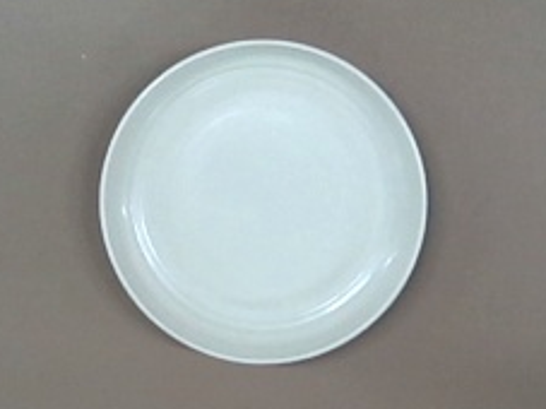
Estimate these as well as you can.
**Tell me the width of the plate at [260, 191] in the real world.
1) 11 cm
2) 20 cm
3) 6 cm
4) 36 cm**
2)

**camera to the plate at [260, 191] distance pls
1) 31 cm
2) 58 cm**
2)

